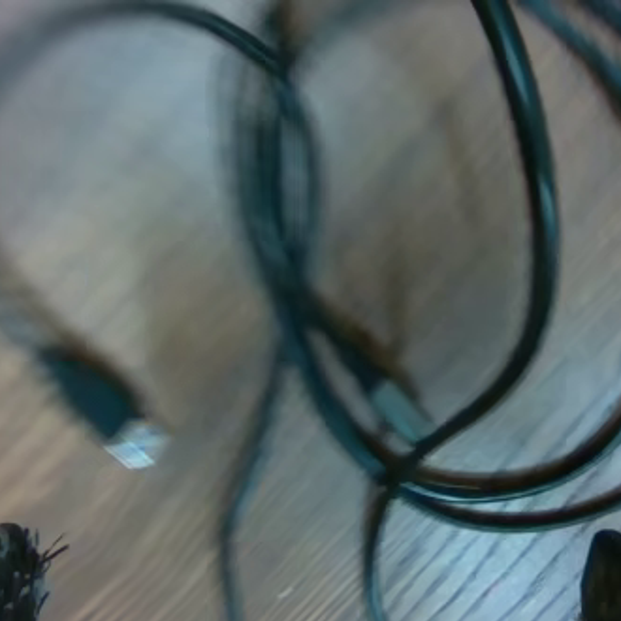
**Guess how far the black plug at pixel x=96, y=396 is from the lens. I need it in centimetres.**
19.8 centimetres.

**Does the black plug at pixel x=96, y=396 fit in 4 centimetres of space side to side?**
Yes.

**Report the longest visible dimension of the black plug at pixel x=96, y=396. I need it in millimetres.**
49 millimetres.

